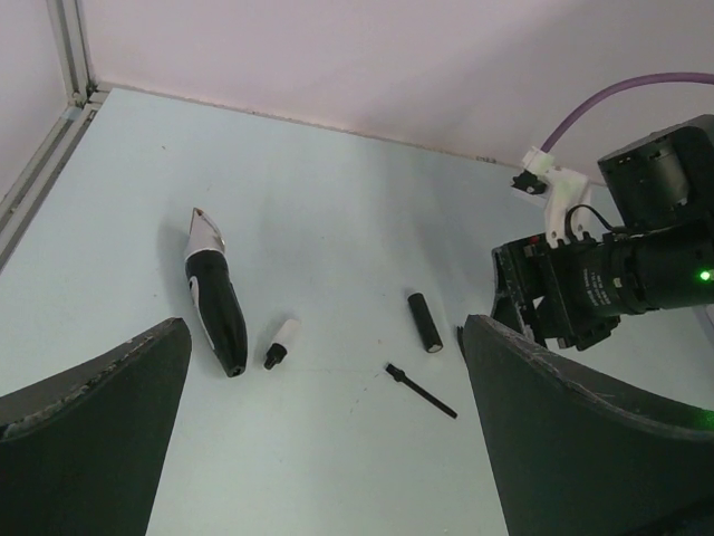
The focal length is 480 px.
1. Order pixel (59, 420) and pixel (577, 317) by distance to the camera: which is closest?
pixel (59, 420)
2. Order pixel (36, 428) and pixel (172, 510) by distance to the camera: which is closest?
pixel (36, 428)
3. Order pixel (437, 441) and pixel (261, 58) by distance to the camera: which is closest?
pixel (437, 441)
